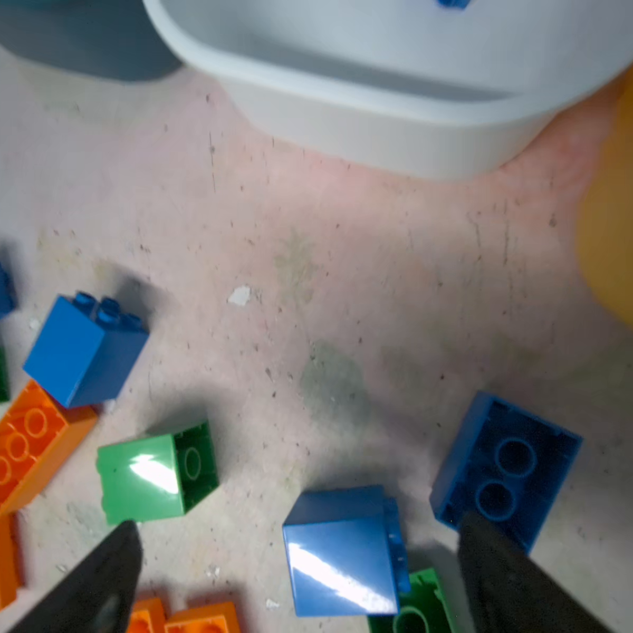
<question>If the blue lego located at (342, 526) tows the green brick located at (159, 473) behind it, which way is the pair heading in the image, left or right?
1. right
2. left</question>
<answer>1.</answer>
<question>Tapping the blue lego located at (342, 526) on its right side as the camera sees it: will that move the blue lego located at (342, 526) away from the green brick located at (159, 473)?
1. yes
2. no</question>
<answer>2.</answer>
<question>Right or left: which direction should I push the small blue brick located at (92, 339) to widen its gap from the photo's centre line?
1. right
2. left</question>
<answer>2.</answer>
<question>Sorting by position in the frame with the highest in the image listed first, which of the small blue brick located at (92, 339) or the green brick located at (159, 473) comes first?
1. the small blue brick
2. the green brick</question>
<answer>1.</answer>
